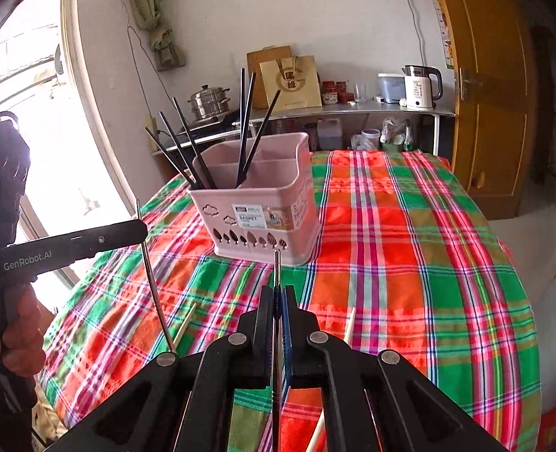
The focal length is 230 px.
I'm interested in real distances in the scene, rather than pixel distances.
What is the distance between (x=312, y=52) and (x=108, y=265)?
1581mm

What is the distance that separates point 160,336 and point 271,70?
1.337 metres

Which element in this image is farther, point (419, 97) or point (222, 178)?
point (419, 97)

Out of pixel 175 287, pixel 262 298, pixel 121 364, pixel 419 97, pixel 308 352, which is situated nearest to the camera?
pixel 308 352

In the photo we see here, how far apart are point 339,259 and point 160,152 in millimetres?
1547

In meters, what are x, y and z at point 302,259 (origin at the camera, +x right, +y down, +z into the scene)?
(0.031, 0.043, 0.288)

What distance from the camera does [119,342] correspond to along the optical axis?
0.735ft

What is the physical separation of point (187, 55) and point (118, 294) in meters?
1.796

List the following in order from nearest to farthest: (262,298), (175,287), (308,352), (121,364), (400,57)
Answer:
(308,352)
(262,298)
(121,364)
(175,287)
(400,57)

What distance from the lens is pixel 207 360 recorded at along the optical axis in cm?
6.3

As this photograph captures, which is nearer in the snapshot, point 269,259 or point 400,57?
point 269,259

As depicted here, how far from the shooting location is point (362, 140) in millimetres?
1342

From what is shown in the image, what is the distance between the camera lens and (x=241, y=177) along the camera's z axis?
27.4cm

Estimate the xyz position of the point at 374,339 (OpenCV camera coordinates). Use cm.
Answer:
(9.3, 10.7, 18.6)

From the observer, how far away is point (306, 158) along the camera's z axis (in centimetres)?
26.4

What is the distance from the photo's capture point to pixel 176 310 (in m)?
0.261

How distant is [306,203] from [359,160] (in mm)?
305

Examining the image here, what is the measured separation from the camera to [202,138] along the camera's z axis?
1212mm

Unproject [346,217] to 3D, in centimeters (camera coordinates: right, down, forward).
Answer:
(10.5, -1.4, 34.2)

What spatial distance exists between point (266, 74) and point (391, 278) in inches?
50.66

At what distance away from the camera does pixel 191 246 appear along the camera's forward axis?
358 millimetres

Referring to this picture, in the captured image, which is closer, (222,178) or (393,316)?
(393,316)

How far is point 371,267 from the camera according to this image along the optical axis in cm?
25.4
